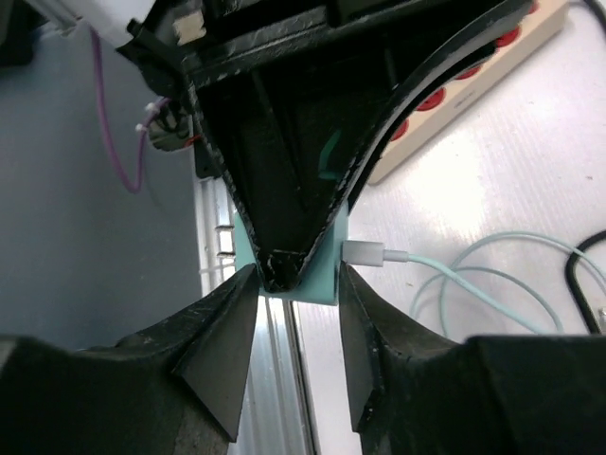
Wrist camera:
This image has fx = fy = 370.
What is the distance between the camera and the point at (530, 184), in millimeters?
332 mm, roughly.
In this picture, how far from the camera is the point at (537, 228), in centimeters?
It's 32.1 cm away.
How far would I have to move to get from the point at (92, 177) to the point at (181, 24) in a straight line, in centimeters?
Roughly 46.6 cm.
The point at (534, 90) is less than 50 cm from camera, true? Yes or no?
yes
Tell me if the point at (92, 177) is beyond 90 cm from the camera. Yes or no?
no
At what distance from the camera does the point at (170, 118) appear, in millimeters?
Close to 476 mm.
